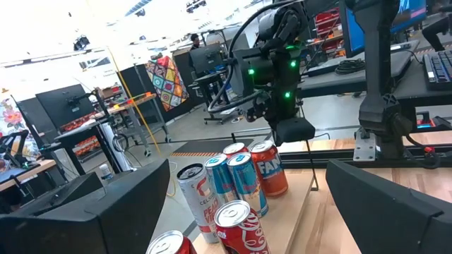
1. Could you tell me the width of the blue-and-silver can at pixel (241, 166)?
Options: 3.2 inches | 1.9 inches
1.9 inches
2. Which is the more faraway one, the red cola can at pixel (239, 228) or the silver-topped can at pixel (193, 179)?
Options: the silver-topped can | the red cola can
the silver-topped can
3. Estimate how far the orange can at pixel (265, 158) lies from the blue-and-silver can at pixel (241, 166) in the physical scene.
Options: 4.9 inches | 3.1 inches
3.1 inches
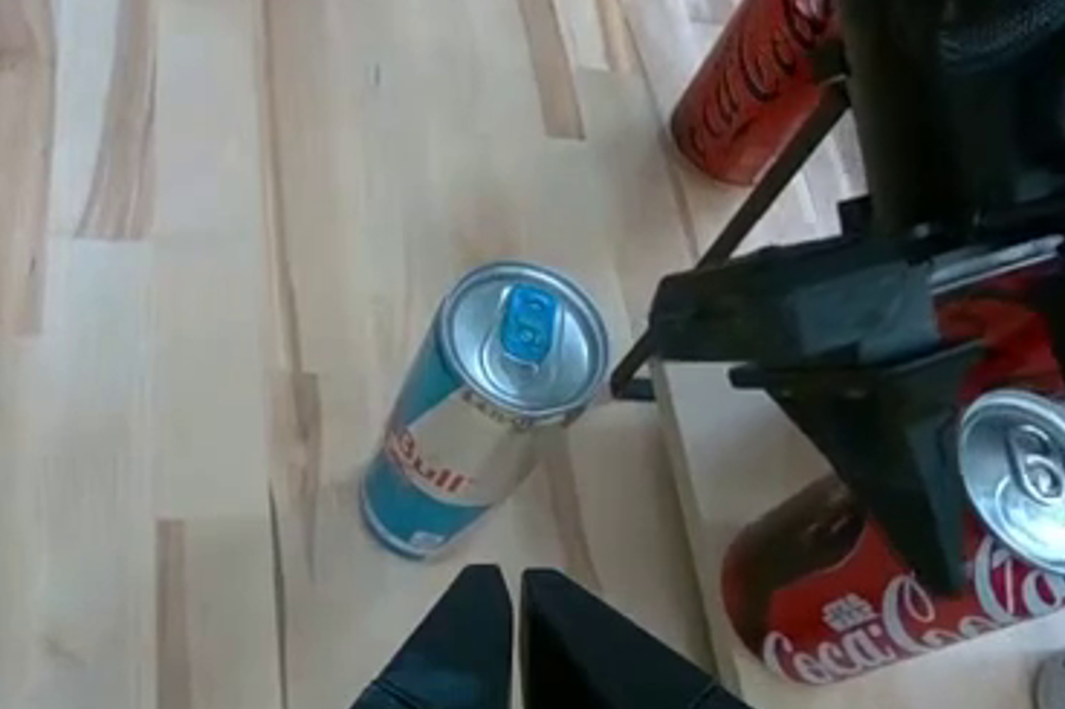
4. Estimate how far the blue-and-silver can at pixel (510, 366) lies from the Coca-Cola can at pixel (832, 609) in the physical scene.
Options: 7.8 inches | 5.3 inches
5.3 inches
